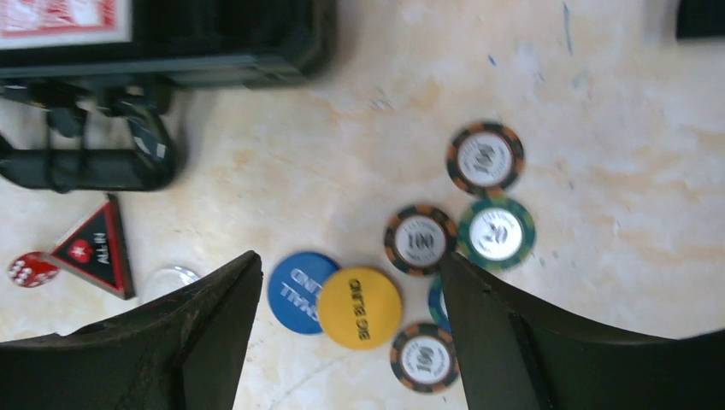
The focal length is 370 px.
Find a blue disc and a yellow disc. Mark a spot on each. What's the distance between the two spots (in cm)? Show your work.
Blue disc: pixel (300, 273), depth ≈ 21.4 cm
Yellow disc: pixel (358, 299), depth ≈ 20.6 cm
Offset in the image plane ≈ 3.6 cm
Depth offset = 21.4 - 20.6 = 0.8 cm
Distance = √(offset in the image plane² + depth offset²) = √(3.6² + 0.8²) = 3.7 cm
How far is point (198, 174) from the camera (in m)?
0.226
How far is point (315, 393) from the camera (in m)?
0.221
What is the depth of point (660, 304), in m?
0.185
